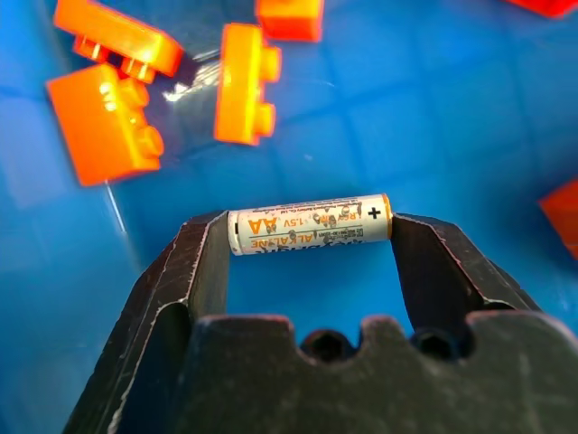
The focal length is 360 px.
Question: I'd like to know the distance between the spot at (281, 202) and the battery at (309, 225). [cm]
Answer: 1.3

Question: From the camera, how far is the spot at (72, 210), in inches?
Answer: 3.8

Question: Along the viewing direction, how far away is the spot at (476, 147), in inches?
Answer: 4.2

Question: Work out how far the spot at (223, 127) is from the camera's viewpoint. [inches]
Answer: 3.7

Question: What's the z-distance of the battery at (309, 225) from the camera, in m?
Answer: 0.103

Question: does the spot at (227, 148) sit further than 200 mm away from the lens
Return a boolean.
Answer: False

